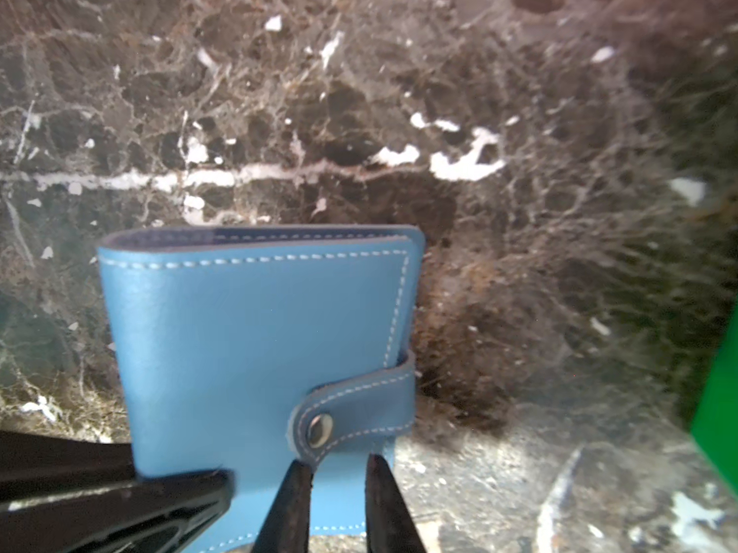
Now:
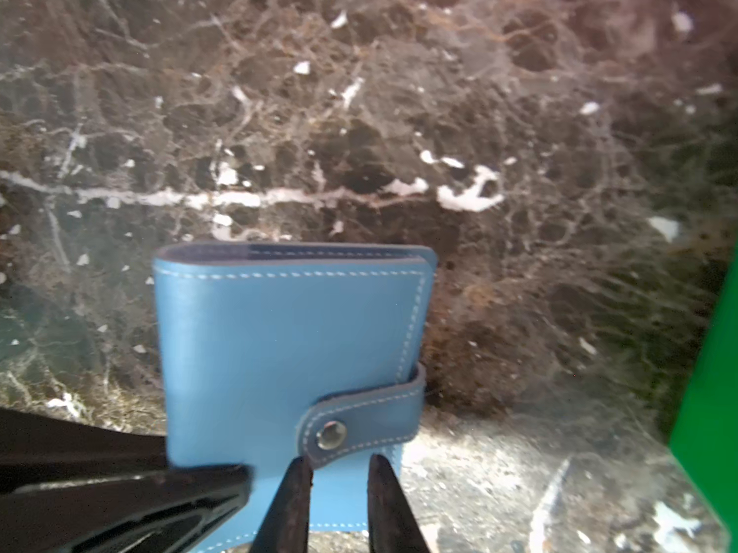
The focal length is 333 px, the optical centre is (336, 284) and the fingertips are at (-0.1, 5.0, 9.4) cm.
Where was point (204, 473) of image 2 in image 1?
[176, 482]
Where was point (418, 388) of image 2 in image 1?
[407, 373]
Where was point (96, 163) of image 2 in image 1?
[53, 144]
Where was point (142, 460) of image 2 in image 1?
[105, 472]
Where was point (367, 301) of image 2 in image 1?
[347, 286]
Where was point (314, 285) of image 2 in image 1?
[287, 270]
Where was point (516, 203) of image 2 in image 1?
[519, 169]
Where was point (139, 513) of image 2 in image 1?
[103, 531]
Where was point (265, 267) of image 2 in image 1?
[229, 252]
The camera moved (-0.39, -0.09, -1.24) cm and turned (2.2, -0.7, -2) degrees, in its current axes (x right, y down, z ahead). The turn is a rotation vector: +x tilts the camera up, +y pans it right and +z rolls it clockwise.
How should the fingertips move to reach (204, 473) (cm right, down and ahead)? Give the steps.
Same point in image 1: (176, 482)
Lens distortion: small
Corrected for the turn = (176, 482) rotated by (-2.2, 0.7, 2) degrees = (170, 493)
Shift in x = 170 − 204 = -34 px
Pixels from centre = 170 − 336 = -166 px
Depth = (focal length × move right − pixels from centre × move ahead) ÷ shift = (333 × (-0.39) − (-166) × (-1.24)) ÷ (-34) = (-129.87 − 205.84) ÷ (-34) = -335.71 ÷ (-34) = 9.9 cm
Right of the camera ≈ -3.9 cm
Down from the camera ≈ 5.3 cm
Offset = (right, down, depth) − fingertips = (-3.9, 5.3, 9.9) − (-0.1, 5.0, 9.4) = (-3.8, 0.3, 0.5) cm
Between the fingers? maybe
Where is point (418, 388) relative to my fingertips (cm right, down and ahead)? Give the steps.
Same point in image 1: (407, 373)
Lens distortion: small
Corrected for the turn = (407, 373) rotated by (-2.2, 0.7, 2) degrees = (409, 390)
Shift in x = 409 − 418 = -9 px, too small to triangulate
Depth ≈ 10.6 cm
Right of the camera ≈ 2.6 cm
Down from the camera ≈ 3.1 cm
Offset = (right, down, depth) − fingertips = (2.6, 3.1, 10.6) − (-0.1, 5.0, 9.4) = (2.7, -1.9, 1.2) cm
Between the fingers? no
